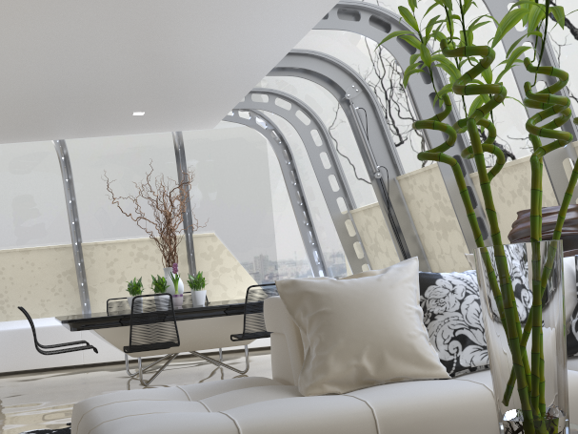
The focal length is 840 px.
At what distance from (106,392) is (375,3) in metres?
4.47

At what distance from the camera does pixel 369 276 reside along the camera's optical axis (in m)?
3.47

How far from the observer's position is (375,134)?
8.94 meters

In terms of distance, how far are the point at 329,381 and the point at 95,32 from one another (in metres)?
4.25

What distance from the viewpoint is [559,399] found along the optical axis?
181cm

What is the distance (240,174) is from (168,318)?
4556 mm

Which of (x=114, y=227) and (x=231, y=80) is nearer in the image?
(x=231, y=80)

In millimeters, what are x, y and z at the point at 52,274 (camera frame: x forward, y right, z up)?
(12060, -3307, -811)

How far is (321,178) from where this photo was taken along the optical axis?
1044 centimetres

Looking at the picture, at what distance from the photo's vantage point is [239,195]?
12.1 m

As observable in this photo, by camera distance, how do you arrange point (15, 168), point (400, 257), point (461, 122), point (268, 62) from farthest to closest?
point (15, 168) → point (400, 257) → point (268, 62) → point (461, 122)

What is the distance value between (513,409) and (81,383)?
27.1ft

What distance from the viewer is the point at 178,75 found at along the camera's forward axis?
7.98 m

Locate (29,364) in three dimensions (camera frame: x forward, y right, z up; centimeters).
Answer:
(1164, -352, -202)

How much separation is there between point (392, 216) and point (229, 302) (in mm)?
1958

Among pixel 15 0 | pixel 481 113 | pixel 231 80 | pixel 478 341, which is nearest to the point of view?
pixel 481 113

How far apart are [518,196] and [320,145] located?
423 cm

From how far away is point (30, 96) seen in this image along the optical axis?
8.34m

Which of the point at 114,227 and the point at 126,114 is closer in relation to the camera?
the point at 126,114

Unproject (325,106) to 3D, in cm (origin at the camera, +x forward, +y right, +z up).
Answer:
(1005, 43, 130)

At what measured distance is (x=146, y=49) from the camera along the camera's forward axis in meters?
7.06

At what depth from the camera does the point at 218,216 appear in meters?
12.1

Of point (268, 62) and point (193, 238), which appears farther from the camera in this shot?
point (193, 238)
